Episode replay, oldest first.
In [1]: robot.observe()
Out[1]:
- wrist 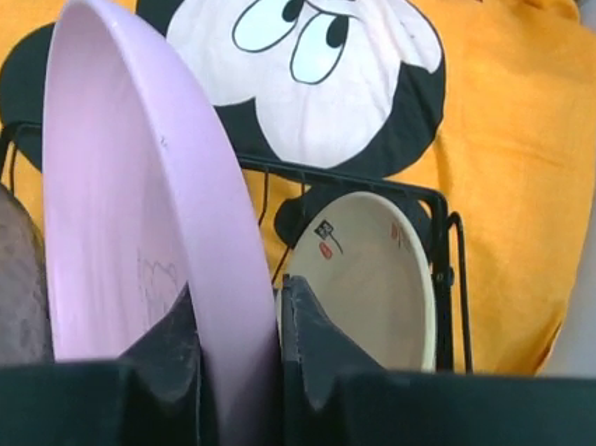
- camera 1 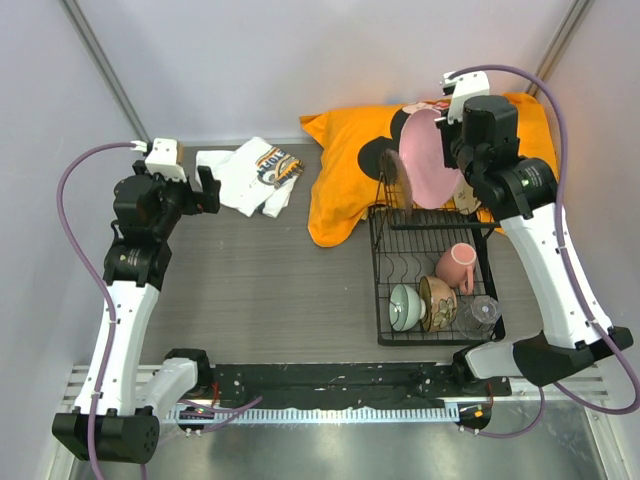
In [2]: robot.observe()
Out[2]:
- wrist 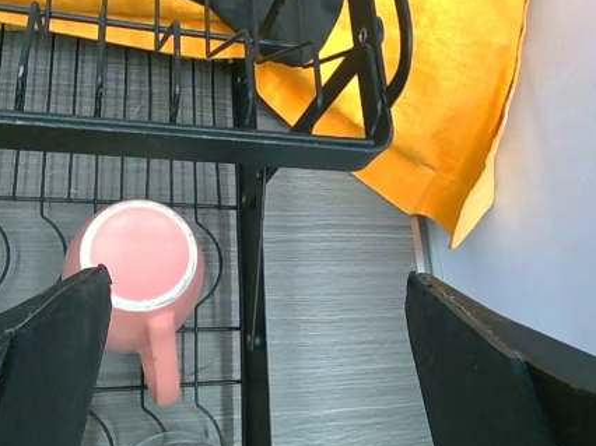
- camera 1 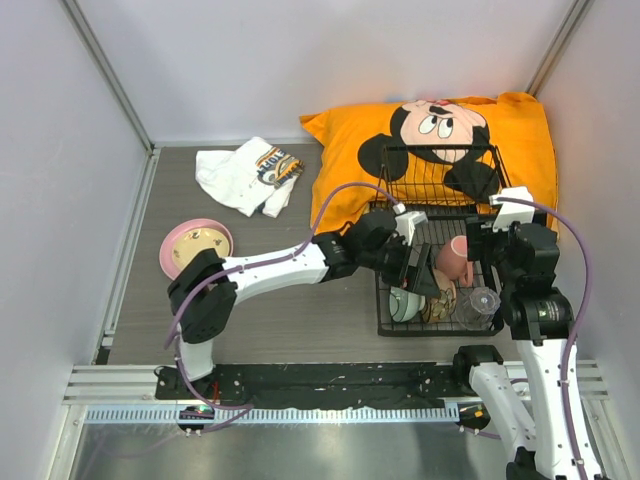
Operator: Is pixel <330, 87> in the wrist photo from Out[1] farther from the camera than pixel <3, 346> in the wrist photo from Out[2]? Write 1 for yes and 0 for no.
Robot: 1
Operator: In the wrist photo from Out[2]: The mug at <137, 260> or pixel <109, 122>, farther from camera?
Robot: mug at <137, 260>
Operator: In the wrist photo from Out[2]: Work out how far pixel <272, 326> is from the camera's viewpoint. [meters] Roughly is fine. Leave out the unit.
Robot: 0.41
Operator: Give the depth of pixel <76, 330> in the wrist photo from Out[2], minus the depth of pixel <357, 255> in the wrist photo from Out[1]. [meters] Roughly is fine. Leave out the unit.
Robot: -0.19
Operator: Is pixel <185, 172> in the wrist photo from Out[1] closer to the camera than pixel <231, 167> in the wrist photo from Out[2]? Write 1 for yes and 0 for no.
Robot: 1
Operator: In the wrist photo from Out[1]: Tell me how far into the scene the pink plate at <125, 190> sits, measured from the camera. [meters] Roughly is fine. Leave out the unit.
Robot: 0.23
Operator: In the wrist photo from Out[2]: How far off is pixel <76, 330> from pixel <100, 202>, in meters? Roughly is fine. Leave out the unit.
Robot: 0.27
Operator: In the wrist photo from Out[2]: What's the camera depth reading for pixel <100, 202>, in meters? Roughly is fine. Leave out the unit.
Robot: 0.38
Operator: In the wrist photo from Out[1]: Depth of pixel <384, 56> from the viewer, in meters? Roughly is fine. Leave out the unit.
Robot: 0.46
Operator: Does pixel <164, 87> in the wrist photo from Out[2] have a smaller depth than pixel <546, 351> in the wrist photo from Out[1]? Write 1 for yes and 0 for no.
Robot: 1
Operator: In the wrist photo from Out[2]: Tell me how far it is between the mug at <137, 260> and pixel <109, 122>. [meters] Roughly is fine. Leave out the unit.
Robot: 0.13
